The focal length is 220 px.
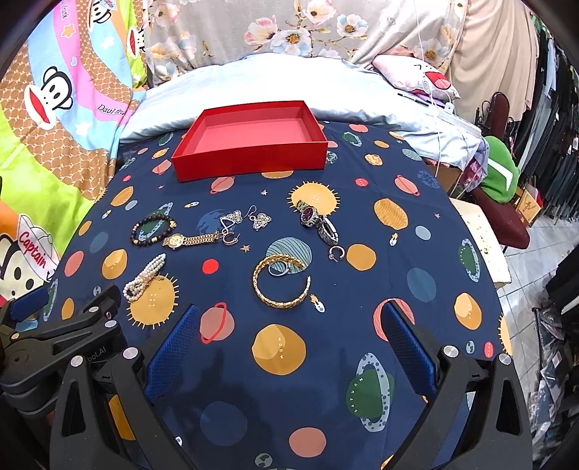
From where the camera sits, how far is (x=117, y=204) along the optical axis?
305mm

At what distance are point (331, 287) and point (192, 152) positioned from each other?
35.5 centimetres

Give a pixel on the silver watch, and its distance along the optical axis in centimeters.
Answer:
[317,221], 26.2 centimeters

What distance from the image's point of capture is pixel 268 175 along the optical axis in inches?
13.04

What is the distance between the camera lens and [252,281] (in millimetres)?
225

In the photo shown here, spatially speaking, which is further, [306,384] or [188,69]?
[188,69]

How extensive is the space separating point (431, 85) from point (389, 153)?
0.783m

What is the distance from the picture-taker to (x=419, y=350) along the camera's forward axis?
2.72 inches

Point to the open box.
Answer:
(250,145)

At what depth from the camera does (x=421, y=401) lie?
0.464 feet

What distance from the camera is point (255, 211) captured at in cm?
28.3

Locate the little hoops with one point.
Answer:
(337, 253)

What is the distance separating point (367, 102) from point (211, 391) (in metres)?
0.709

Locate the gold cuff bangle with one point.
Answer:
[282, 286]

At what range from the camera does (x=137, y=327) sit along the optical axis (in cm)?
18.4

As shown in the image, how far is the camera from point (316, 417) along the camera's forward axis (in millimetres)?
143

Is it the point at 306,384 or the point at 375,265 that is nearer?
the point at 306,384

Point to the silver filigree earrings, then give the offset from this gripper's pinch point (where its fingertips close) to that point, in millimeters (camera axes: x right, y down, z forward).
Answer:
(259, 219), offset (-40, -66, 145)

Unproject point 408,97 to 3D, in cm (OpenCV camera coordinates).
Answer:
(47.8, -59.4, 67.6)

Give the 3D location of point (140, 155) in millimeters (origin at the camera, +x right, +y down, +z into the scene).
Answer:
(-356, -209, 416)

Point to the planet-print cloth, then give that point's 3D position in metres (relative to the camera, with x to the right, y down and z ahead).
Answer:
(326, 362), at (0.031, 0.103, 0.173)

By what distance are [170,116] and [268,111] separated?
0.262 m

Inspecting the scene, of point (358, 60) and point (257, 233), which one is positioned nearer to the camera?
point (257, 233)
